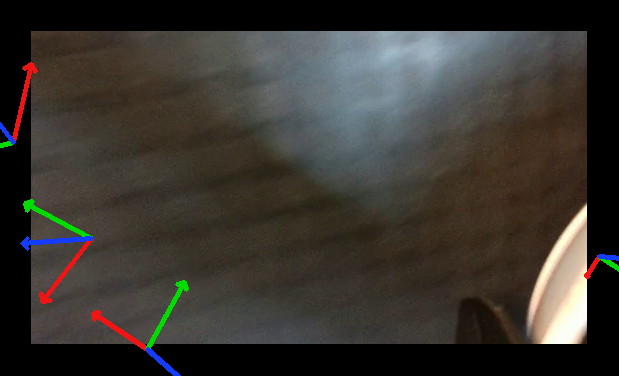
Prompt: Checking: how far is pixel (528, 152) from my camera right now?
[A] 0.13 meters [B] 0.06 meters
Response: [A]

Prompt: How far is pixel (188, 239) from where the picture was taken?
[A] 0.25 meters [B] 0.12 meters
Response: [B]

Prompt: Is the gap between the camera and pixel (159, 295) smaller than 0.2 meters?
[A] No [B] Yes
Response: [B]

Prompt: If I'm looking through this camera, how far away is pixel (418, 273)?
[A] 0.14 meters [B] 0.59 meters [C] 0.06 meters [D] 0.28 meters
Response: [A]

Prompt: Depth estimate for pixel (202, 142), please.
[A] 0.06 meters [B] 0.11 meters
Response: [B]

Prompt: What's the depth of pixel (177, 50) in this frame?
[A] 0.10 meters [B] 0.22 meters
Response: [A]

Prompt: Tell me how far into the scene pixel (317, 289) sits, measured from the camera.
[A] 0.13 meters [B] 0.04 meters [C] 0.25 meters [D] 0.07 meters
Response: [A]

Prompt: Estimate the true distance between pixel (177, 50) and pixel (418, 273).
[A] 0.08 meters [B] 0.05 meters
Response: [A]

